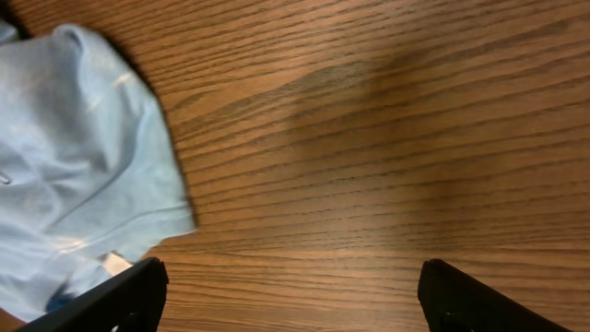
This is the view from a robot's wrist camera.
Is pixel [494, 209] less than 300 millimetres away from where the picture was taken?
yep
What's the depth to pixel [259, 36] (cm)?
16.7 centimetres
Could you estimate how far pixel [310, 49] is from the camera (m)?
0.163 metres
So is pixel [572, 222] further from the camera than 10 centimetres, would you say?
yep
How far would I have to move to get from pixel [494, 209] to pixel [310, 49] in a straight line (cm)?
13.8 centimetres
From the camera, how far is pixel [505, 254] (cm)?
17.8 centimetres
